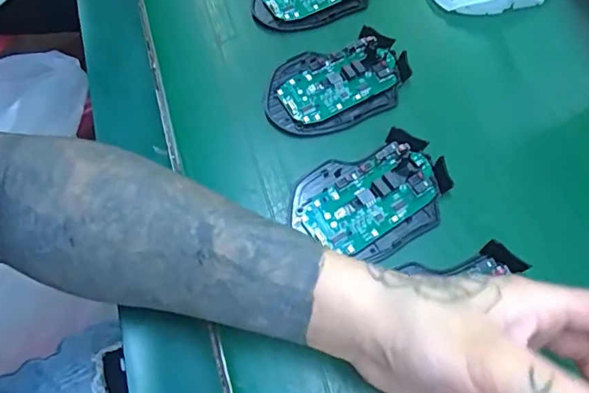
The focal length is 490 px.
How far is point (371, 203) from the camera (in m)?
0.327
